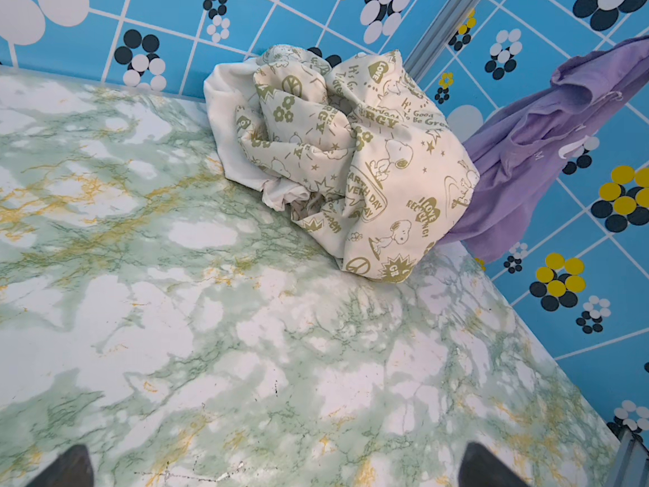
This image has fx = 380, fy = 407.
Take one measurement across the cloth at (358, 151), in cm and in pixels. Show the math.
Actual span ≈ 34.0 cm
Edge pixels: (246, 62), (452, 225)
Span in the image = √((452 - 246)² + (225 - 62)²) = 263 px
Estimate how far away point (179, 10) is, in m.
0.525
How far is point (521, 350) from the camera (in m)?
0.615
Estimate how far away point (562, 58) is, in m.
0.652
